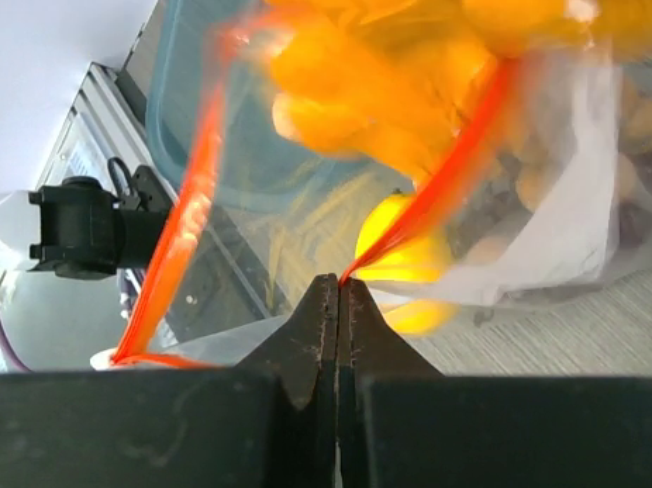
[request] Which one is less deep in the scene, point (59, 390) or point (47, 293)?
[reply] point (59, 390)
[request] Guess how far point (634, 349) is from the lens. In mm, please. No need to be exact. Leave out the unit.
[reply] 309
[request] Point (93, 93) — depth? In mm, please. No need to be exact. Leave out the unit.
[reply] 739
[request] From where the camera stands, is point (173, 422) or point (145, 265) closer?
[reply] point (173, 422)
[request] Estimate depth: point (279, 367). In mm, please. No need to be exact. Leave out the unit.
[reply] 85
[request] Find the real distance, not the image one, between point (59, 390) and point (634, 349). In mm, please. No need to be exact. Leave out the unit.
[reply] 339
